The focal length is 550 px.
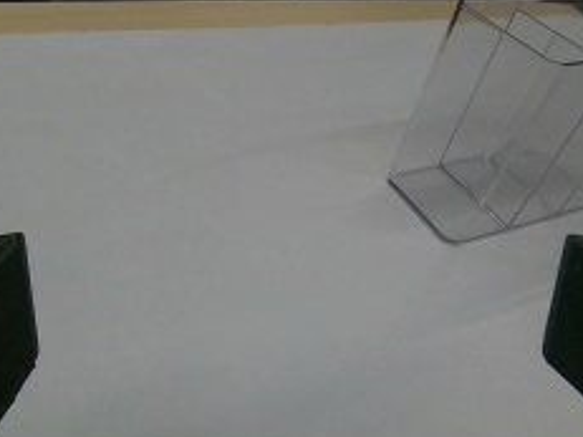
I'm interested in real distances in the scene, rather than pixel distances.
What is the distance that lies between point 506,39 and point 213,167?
0.498 ft

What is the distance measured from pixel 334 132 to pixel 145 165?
123 millimetres

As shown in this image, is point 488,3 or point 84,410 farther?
point 488,3

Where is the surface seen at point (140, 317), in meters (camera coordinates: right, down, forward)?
(-0.062, 0.040, 0.217)

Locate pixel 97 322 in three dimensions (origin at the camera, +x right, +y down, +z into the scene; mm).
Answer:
(-77, 41, 211)

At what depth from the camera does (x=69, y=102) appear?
1.038 feet

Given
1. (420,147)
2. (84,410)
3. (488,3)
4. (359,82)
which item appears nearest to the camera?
(84,410)

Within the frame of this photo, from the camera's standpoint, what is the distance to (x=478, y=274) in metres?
0.28

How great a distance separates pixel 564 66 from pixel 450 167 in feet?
0.24

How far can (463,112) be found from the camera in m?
0.26

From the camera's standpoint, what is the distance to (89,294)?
0.22 metres

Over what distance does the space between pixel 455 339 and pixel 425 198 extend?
0.09 metres

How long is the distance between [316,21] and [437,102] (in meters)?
0.28

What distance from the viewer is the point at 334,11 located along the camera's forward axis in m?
0.55

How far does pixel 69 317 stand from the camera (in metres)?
0.21

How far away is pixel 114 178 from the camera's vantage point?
0.28 m

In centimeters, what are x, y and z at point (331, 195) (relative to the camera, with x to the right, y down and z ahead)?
(2.1, -1.2, 30.0)

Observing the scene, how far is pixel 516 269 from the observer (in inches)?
11.29

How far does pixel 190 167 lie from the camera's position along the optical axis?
29.3 cm

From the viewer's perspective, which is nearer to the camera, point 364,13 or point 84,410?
point 84,410

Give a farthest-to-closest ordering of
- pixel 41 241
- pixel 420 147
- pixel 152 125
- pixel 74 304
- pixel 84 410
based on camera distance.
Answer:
pixel 152 125
pixel 420 147
pixel 41 241
pixel 74 304
pixel 84 410

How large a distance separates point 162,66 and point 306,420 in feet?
0.85

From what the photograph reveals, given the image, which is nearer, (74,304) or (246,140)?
(74,304)
